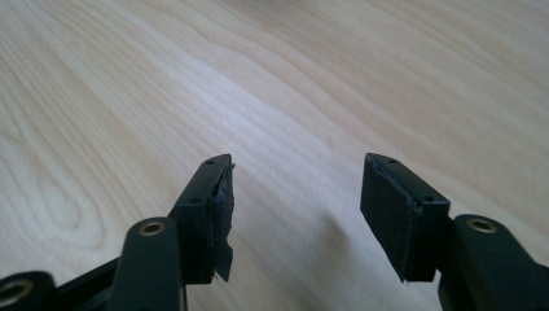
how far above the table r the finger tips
17 millimeters
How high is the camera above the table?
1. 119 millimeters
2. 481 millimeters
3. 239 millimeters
1.
